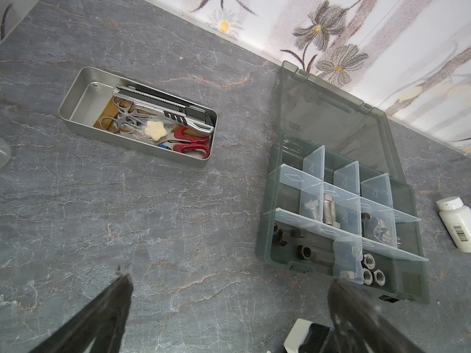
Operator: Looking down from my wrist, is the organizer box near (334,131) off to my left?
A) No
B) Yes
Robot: A
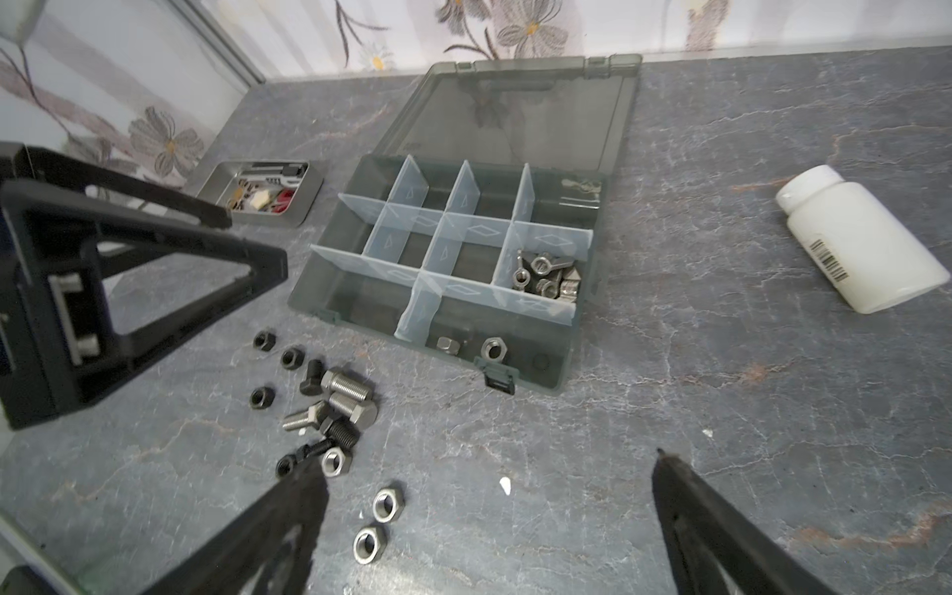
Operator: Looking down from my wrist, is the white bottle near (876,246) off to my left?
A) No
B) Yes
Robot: A
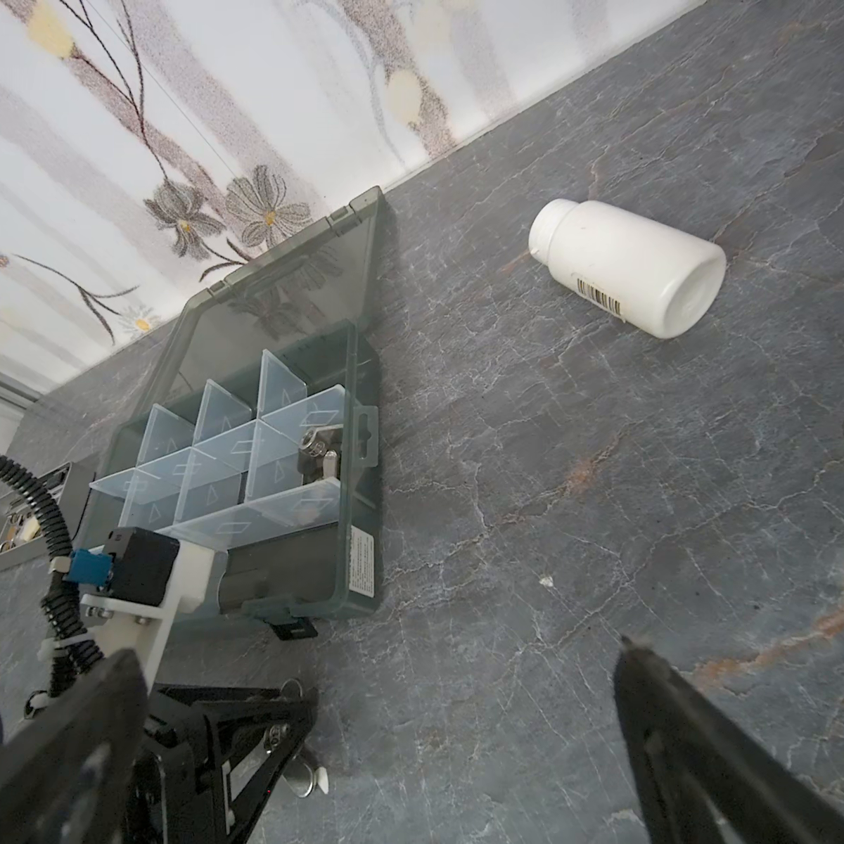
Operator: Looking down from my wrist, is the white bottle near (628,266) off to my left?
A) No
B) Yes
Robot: A
